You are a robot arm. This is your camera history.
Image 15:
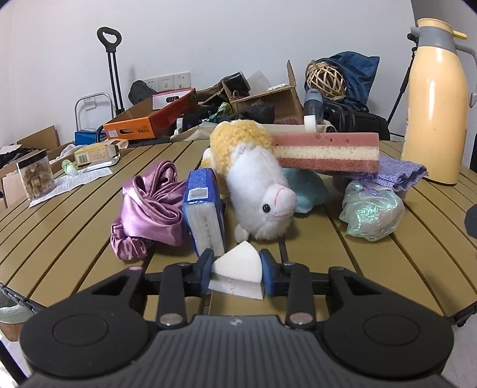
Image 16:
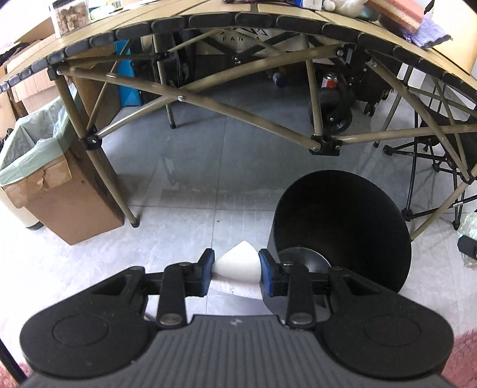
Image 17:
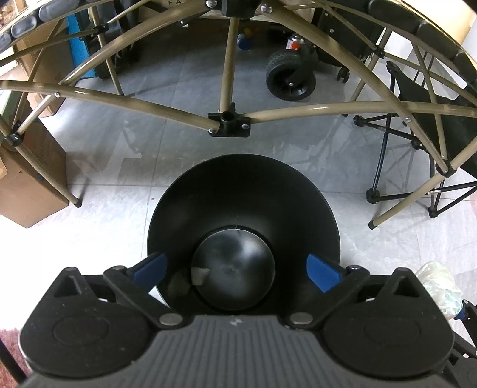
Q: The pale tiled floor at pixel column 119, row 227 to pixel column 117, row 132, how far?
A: 32.5 cm
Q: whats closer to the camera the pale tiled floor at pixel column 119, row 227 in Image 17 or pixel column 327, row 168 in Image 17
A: the pale tiled floor at pixel column 119, row 227 in Image 17
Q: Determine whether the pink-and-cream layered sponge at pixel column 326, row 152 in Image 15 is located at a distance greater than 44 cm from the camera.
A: no
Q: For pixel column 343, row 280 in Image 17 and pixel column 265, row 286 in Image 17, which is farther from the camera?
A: pixel column 265, row 286 in Image 17
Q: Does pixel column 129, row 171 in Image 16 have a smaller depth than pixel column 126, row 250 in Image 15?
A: no
